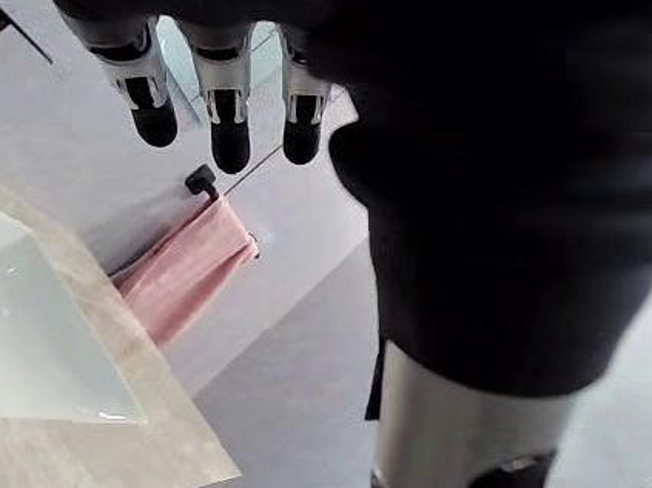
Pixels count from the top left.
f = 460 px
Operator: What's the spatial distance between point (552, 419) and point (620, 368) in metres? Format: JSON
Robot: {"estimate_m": 1.169}
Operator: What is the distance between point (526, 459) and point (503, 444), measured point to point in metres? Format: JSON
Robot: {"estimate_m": 0.007}
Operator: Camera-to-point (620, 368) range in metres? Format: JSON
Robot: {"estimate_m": 1.085}
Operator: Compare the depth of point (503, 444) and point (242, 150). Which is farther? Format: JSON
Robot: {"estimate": "point (242, 150)"}
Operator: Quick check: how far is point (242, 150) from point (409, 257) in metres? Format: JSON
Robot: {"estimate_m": 0.123}
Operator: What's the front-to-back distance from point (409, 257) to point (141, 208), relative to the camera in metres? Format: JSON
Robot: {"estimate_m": 0.753}
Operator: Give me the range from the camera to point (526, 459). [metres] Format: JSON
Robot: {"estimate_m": 0.102}
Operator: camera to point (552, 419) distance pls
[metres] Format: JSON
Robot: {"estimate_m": 0.096}
